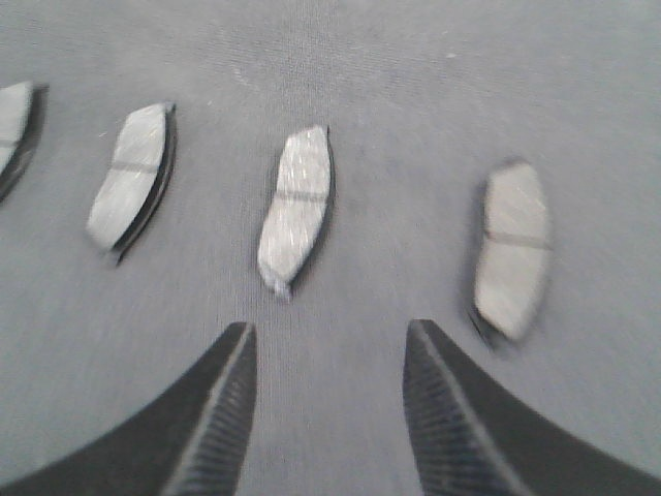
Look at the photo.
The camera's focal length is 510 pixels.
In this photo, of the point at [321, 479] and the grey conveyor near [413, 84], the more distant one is the grey conveyor near [413, 84].
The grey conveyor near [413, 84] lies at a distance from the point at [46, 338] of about twenty-seven centimetres.
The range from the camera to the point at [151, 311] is thirty centimetres.
